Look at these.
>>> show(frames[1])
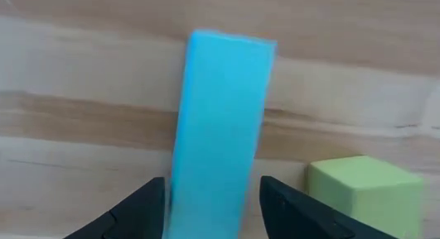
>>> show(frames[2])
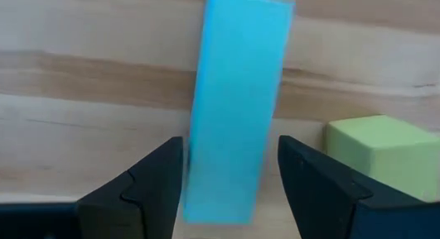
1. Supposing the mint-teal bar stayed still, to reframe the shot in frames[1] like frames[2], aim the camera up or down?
down
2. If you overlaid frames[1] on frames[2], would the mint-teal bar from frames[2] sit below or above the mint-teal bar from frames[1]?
above
